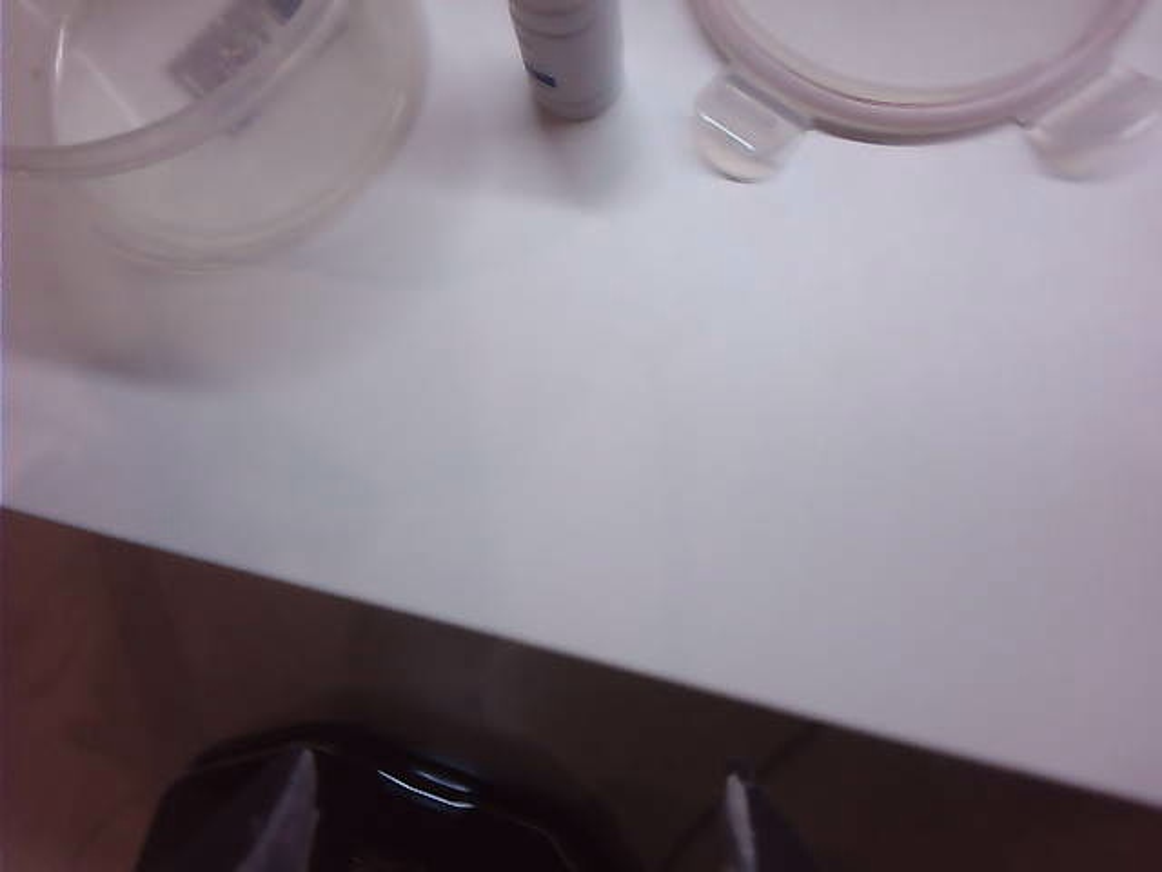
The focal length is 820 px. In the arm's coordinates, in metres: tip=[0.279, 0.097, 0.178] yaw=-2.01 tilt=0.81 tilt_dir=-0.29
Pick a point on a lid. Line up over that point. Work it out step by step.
Lid: pixel (885, 71)
Where the gripper would land: (641, 687)
Gap right in the picture ≈ 0.077 m
Gap up in the picture ≈ 0.193 m
Picture right, in the arm's axes = (cos(yaw), sin(yaw)) = (cos(-2.01), sin(-2.01)) = (-0.425, -0.905)
Picture up, in the arm's axes = (-sin(yaw), cos(yaw)) = (0.905, -0.425)
Move = gap right × picture right + gap up × picture up = 0.077 × (-0.425, -0.905) + 0.193 × (0.905, -0.425) = (0.142, -0.152) m
New position = tip + move = (0.279, 0.097) + (0.142, -0.152) = (0.421, -0.055) m
Distance to move = √(0.142² + (-0.152)²) = 0.208 m
Lined up before moving (within 0.02 m)? 0.208 ≥ 0.02, so no
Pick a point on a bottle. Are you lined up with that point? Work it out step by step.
Bottle: pixel (571, 37)
Where the gripper would land: (641, 687)
Gap right in the picture ≈ -0.016 m
Gap up in the picture ≈ 0.178 m
Picture right, in the arm's axes = (cos(yaw), sin(yaw)) = (cos(-2.01), sin(-2.01)) = (-0.425, -0.905)
Picture up, in the arm's axes = (-sin(yaw), cos(yaw)) = (0.905, -0.425)
Move = gap right × picture right + gap up × picture up = -0.016 × (-0.425, -0.905) + 0.178 × (0.905, -0.425) = (0.168, -0.061) m
New position = tip + move = (0.279, 0.097) + (0.168, -0.061) = (0.447, 0.036) m
Distance to move = √(0.168² + (-0.061)²) = 0.179 m
Lined up (within 0.02 m)? 0.179 ≥ 0.02, so no
